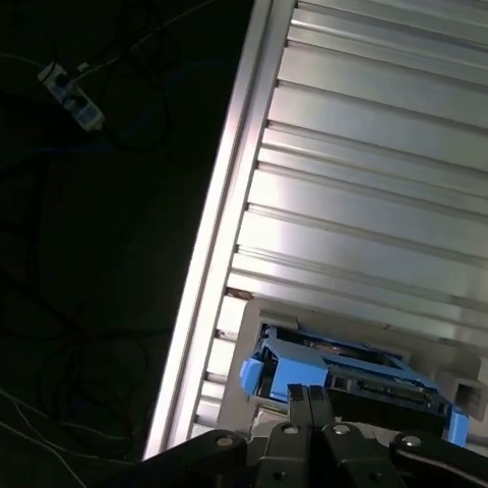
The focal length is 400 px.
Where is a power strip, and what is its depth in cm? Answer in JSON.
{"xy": [71, 92], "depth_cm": 118.5}
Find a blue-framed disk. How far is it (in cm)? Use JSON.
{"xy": [358, 375], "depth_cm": 22.0}
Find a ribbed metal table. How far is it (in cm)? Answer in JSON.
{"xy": [414, 153], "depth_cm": 37.3}
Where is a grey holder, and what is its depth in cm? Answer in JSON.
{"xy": [444, 358], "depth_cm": 36.0}
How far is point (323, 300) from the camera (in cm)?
36.7
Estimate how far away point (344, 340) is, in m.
0.352
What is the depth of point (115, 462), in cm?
118.8
